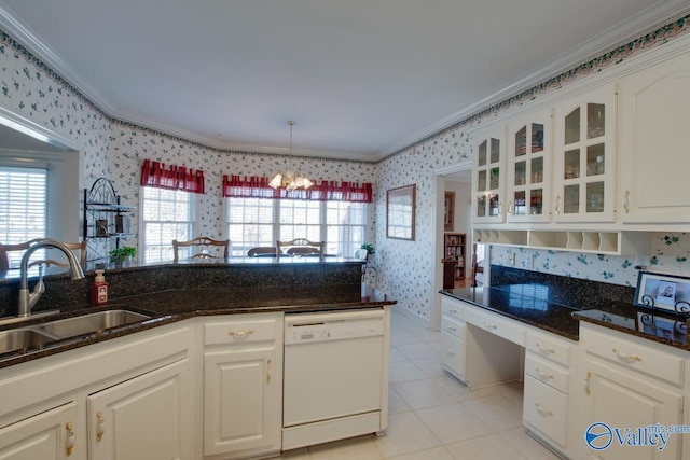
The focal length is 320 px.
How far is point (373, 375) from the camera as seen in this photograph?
2045mm

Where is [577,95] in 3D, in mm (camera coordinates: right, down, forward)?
(1508, -875, 2068)

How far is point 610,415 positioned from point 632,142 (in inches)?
58.0

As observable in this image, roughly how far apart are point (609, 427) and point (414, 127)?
3.53 meters

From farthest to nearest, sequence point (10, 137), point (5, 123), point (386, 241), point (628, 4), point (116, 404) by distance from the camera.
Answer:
1. point (386, 241)
2. point (10, 137)
3. point (5, 123)
4. point (628, 4)
5. point (116, 404)

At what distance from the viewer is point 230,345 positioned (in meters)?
1.77

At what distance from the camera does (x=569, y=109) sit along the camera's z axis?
6.93 ft

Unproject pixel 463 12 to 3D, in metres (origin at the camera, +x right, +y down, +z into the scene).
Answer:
(0.72, -1.33, 1.94)

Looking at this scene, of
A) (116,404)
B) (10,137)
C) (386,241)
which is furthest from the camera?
(386,241)

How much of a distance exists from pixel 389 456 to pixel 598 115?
2456mm

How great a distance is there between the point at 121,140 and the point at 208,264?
2742mm

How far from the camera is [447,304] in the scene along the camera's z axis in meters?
2.83

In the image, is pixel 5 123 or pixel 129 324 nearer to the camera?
pixel 129 324

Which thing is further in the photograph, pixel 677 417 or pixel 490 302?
pixel 490 302

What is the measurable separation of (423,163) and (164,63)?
318cm

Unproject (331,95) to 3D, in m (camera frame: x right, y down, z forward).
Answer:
(-0.14, -1.35, 3.20)

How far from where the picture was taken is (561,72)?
8.23 feet

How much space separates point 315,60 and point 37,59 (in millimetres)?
2148

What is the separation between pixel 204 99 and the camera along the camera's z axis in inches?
132

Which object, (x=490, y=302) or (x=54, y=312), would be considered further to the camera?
(x=490, y=302)

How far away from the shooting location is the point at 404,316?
479 centimetres

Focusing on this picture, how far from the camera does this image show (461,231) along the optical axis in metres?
7.93

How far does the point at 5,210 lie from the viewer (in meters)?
3.23
